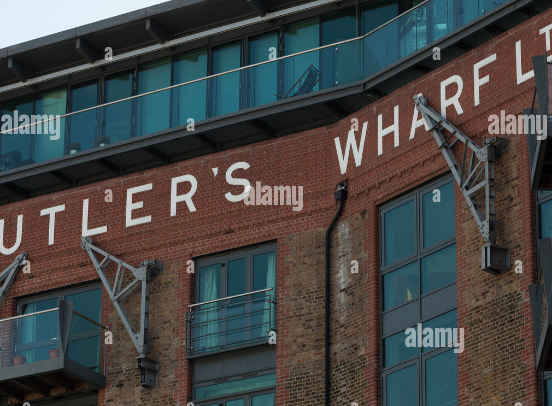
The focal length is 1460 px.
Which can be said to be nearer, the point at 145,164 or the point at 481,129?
the point at 481,129

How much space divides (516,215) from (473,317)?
6.53 feet

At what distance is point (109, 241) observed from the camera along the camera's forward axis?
32.7 metres

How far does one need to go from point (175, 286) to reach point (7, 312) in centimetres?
446

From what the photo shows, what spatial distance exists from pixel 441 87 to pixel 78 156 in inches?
360

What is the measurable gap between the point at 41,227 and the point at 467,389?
40.2 feet

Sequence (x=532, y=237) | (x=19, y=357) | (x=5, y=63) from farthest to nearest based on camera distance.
1. (x=5, y=63)
2. (x=19, y=357)
3. (x=532, y=237)

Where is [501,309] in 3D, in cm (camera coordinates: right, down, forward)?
(398, 187, 2572)

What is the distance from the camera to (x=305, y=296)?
29557 millimetres

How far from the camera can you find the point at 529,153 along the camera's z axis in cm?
2232

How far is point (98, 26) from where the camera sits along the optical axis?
1373 inches

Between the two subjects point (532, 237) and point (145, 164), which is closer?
point (532, 237)

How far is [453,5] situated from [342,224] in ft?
16.2

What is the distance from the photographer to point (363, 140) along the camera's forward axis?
30054 millimetres

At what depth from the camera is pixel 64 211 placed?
3368 centimetres

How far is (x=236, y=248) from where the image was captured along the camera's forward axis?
102ft

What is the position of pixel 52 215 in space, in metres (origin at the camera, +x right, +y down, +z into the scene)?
(-5.19, 0.29, 33.80)

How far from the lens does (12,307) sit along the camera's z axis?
33.3 meters

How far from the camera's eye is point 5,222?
34454 mm

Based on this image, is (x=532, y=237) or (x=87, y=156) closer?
(x=532, y=237)

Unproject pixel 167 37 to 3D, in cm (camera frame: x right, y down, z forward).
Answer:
(-259, -394, 3489)

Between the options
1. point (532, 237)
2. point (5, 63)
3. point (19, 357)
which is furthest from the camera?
point (5, 63)

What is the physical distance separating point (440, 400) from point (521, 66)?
636 cm
